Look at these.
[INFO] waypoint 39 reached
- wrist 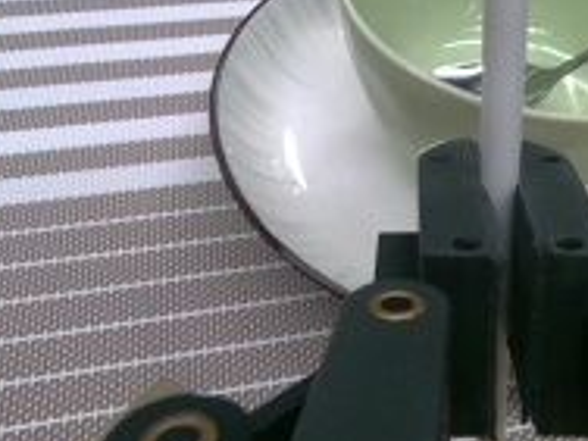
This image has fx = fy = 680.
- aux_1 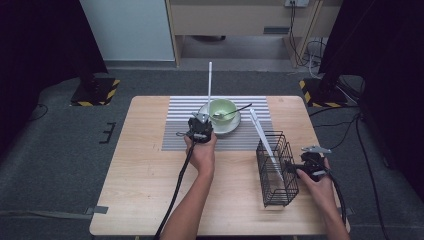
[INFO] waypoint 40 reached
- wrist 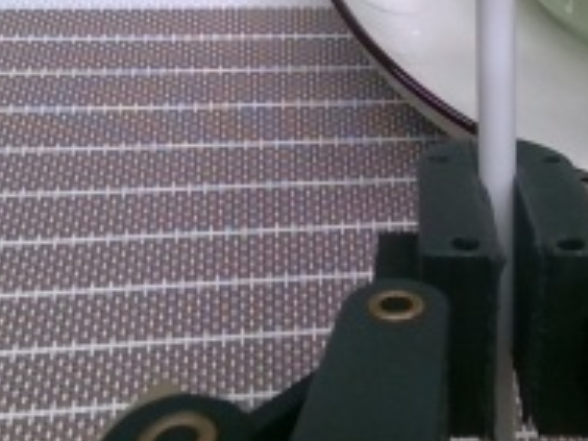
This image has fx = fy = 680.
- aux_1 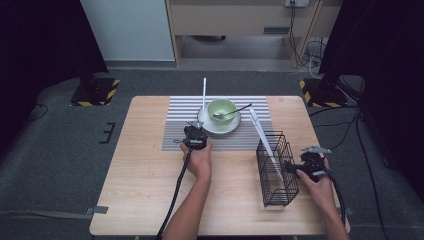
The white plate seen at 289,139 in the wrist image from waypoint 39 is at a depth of 237 mm.
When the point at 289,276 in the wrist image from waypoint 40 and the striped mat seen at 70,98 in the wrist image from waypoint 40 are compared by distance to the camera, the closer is the point at 289,276 in the wrist image from waypoint 40.
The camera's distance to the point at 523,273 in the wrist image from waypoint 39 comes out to 82 mm.
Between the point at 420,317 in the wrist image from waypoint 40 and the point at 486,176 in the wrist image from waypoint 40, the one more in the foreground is the point at 420,317 in the wrist image from waypoint 40.
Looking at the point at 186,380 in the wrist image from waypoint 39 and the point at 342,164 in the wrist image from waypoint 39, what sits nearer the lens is the point at 186,380 in the wrist image from waypoint 39.
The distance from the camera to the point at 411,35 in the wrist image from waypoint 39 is 235 mm.
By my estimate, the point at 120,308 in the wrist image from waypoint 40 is 158 mm from the camera.
